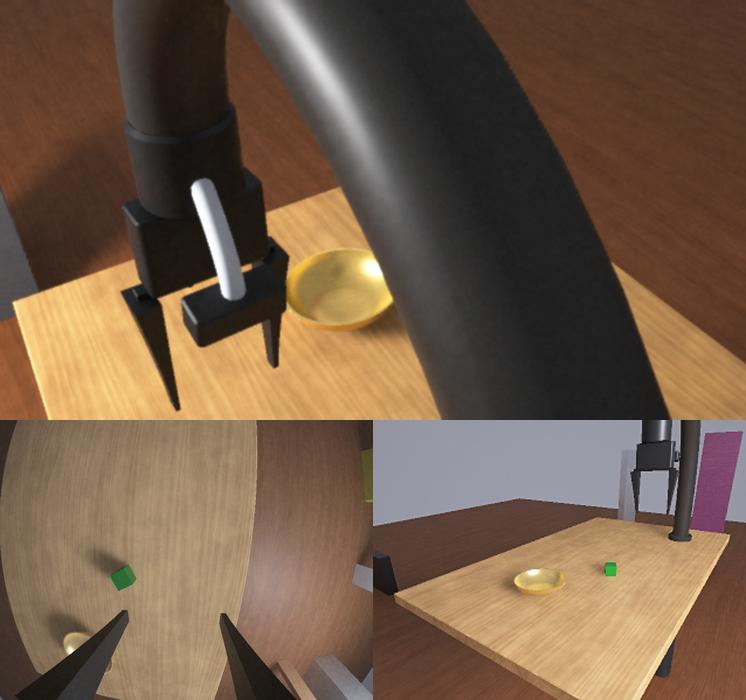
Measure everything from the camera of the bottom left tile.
Looking at this frame, should the TCP go left to align with the cube located at (123, 578)? Return JSON.
=> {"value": true}
Approach-axis distance from fingertips to the cube located at (123, 578), please. Measure in metres. Return JSON.
=> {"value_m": 0.152}
